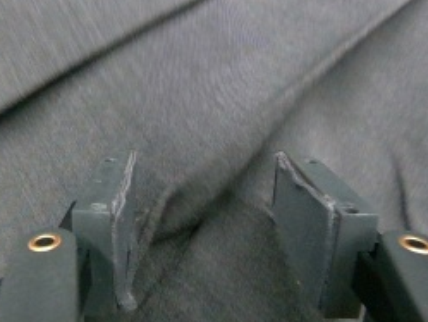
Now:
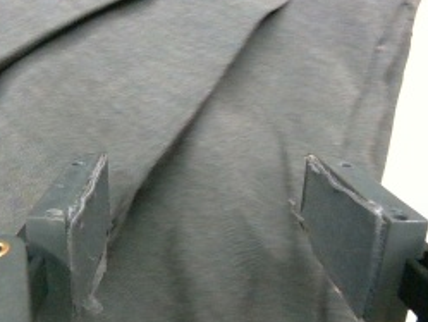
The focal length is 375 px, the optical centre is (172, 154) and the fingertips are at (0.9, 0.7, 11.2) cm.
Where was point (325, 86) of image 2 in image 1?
out of view
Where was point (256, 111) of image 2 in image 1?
[370, 123]
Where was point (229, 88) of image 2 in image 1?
[342, 93]
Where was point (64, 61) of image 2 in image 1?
[172, 42]
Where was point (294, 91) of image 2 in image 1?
[412, 108]
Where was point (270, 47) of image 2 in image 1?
[390, 53]
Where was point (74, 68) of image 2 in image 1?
[180, 50]
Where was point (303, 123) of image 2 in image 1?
[424, 146]
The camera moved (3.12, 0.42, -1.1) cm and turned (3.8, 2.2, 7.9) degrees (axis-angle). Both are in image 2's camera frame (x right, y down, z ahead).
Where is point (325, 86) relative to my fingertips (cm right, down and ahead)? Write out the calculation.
Same point in image 1: out of view, so can't triangulate
Estimated depth ≈ 16.6 cm
Right of the camera = (x - centre x) · depth / focal length = (325 - 172) · 16.6 / 375 = 6.8 cm
Down from the camera = (y - centre y) · depth / focal length = (86 - 154) · 16.6 / 375 = -3.0 cm
From the fingertips = (right, down, depth) - fingertips = (6.8, -3.0, 16.6) - (0.9, 0.7, 11.2) = (5.9, -3.7, 5.4) cm
Between the fingers? no
